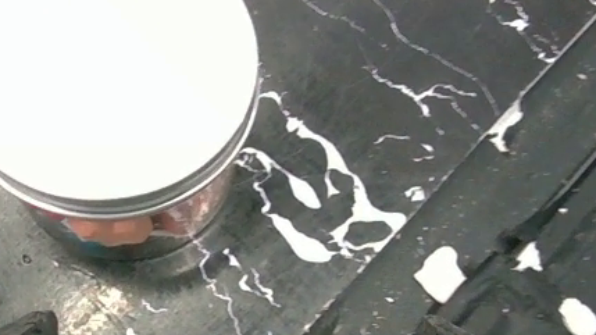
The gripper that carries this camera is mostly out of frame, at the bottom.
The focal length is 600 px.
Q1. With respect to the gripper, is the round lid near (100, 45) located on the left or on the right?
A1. My answer: left.

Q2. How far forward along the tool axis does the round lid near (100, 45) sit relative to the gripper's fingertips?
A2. I'd say 62mm.

